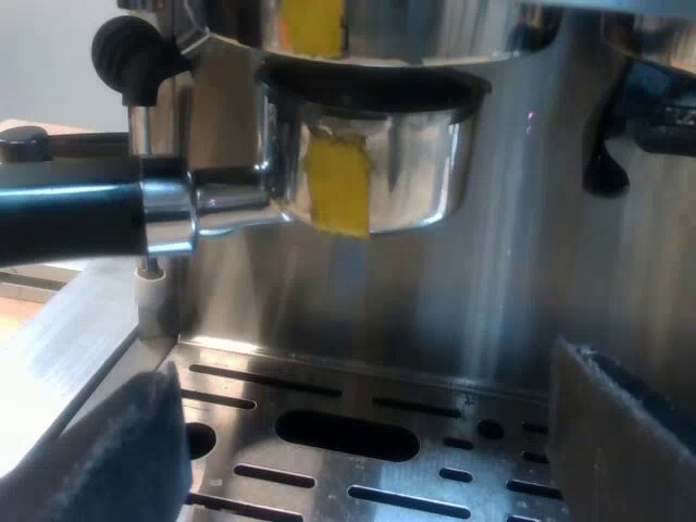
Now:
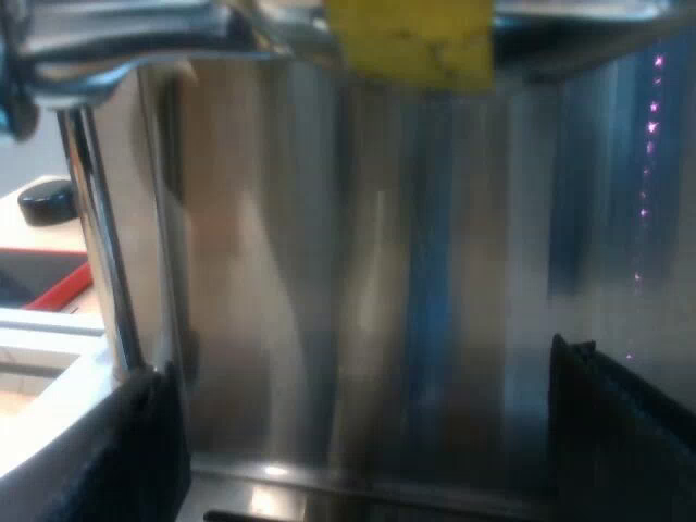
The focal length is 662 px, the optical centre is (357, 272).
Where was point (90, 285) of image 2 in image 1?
hidden
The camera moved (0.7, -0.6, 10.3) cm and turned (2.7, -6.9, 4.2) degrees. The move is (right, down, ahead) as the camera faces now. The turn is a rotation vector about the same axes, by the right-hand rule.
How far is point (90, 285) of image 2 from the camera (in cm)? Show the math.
Match in image 1: hidden, so can't triangulate
Depth ≈ 41.9 cm
